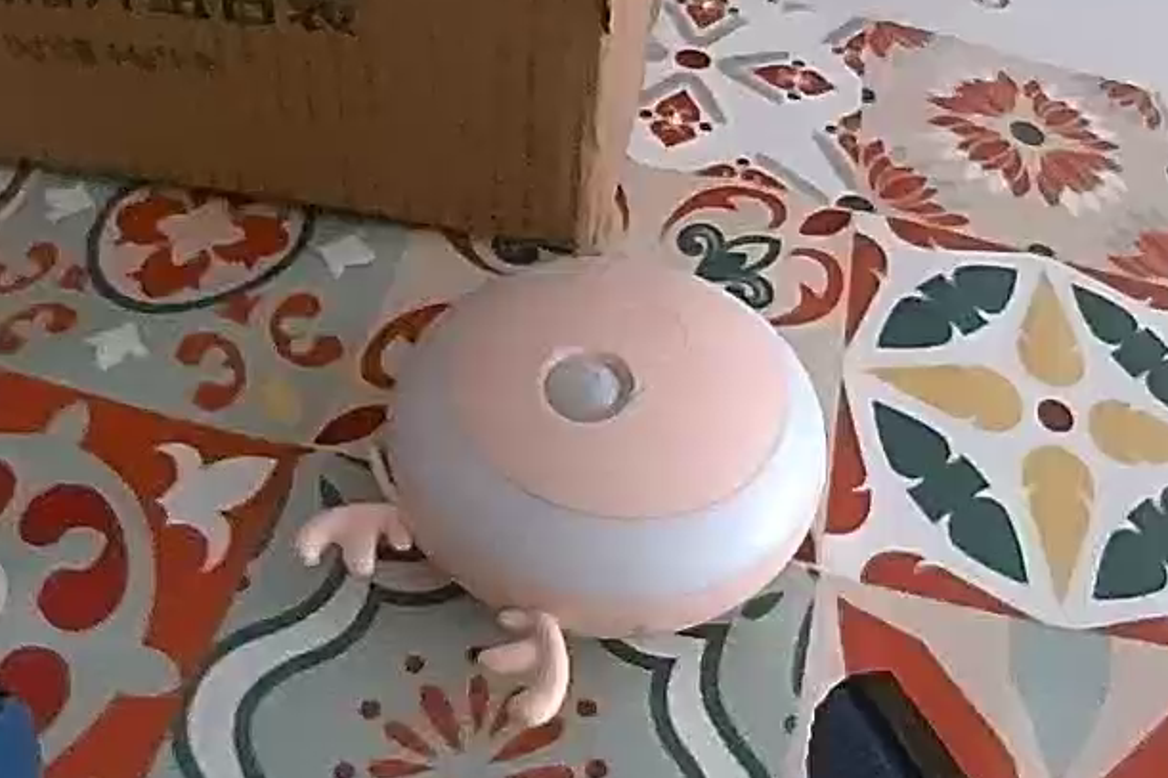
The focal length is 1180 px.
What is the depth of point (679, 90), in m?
0.285
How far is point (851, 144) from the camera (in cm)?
26.9
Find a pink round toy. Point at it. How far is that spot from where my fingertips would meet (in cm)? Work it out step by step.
Where the fingertips would meet: at (429, 703), depth ≈ 12.9 cm
Pink round toy: at (608, 436), depth ≈ 16.9 cm
Ahead = object depth − fingertip depth = 16.9 − 12.9 = 4.0 cm
Right of the fingertips ≈ 2.6 cm
Down from the fingertips ≈ -2.8 cm
Straight-line distance = √(ahead² + right² + down²) = √(4.0² + 2.6² + (-2.8)²) = 5.5 cm
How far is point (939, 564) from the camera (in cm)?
18.9
